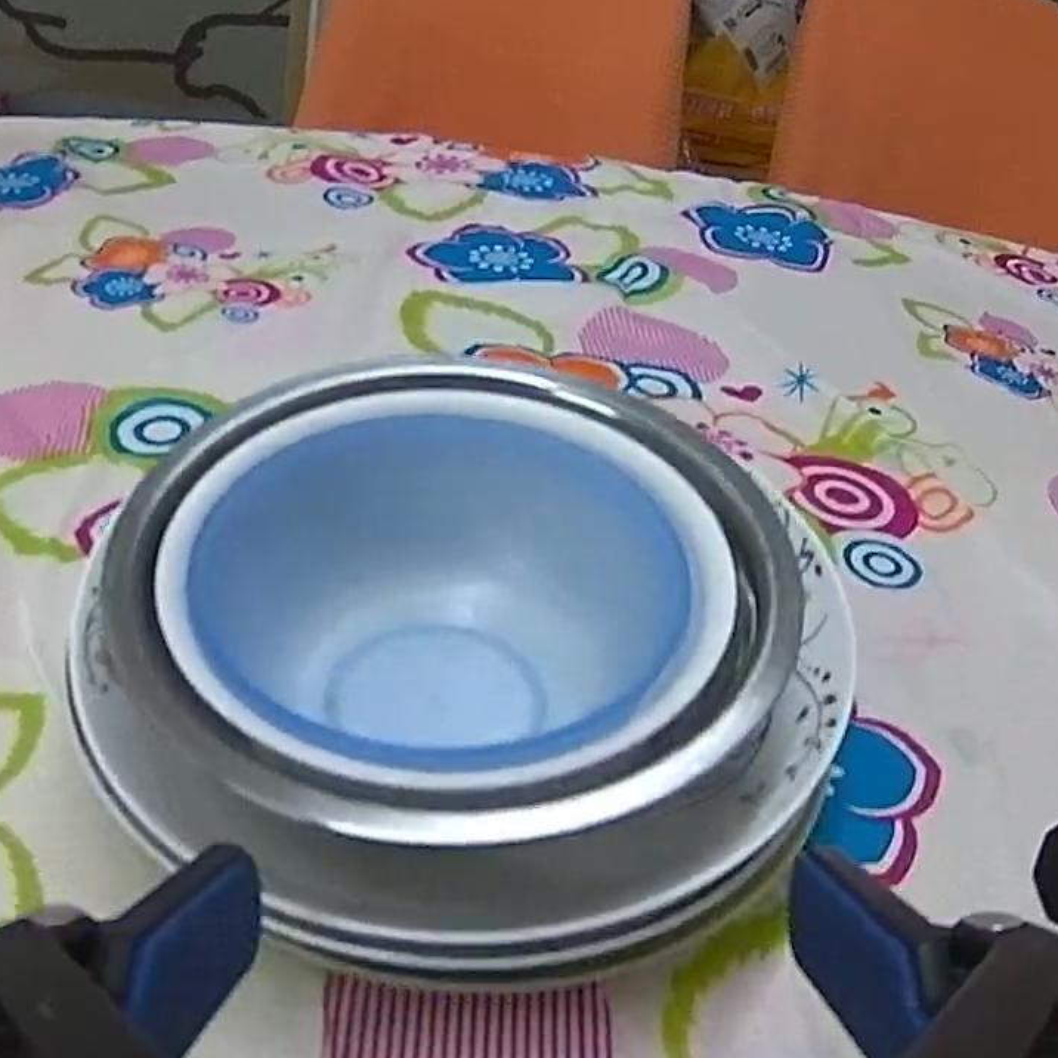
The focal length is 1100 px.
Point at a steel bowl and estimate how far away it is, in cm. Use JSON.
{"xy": [512, 814], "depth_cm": 18.1}
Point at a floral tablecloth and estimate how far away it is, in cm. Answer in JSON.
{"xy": [1027, 650], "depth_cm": 33.4}
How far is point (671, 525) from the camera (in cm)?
23.6
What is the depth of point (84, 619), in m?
0.221
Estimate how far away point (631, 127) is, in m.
0.982
